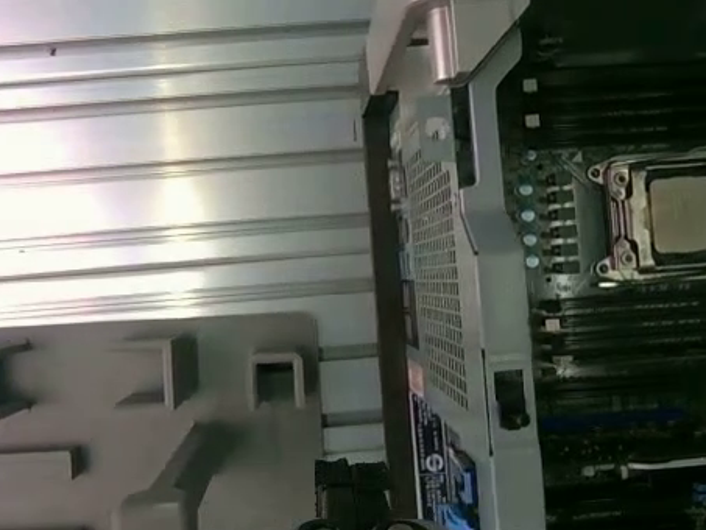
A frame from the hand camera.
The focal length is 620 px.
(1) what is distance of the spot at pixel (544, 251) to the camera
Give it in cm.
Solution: approx. 36.7 cm
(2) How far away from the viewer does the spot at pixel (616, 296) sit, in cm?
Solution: approx. 36.9 cm
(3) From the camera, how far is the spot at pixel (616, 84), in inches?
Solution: approx. 14.6 in
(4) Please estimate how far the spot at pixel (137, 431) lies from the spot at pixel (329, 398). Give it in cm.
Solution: approx. 11.4 cm
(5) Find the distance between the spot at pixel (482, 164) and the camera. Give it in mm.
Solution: approx. 227 mm
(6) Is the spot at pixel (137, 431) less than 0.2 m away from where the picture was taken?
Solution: nope
